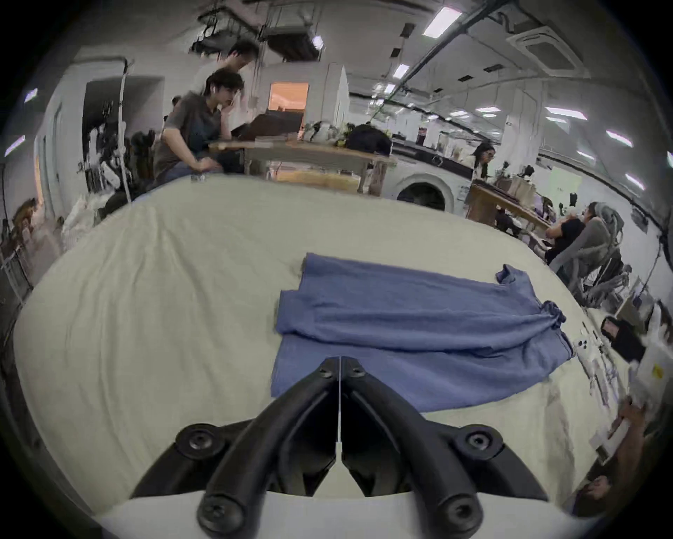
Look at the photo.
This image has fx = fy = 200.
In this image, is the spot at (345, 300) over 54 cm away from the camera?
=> no
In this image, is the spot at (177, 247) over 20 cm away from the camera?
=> yes
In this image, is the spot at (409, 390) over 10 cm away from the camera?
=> yes
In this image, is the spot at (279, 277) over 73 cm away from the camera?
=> no
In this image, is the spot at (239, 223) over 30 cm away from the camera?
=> yes
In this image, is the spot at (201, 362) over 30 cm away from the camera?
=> no
